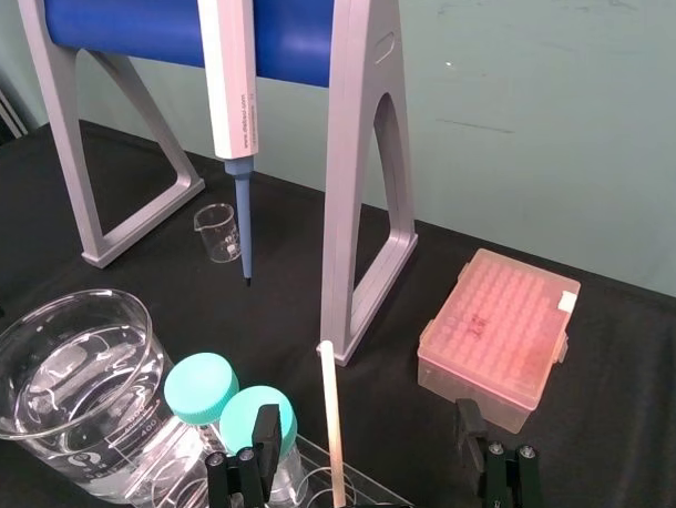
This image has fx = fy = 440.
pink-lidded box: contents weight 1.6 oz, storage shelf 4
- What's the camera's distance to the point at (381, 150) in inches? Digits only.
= 13.6
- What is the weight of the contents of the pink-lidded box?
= 1.6 oz
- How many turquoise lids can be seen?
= two
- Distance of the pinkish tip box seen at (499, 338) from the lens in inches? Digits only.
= 12.0
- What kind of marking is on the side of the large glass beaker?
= white printed numbers and lettering
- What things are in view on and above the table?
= There is a blue cylinder on a grey stand, a pipette, a large and a small glass beaker, bottles with turquoise lids, a pale stick and a pink-lidded box.
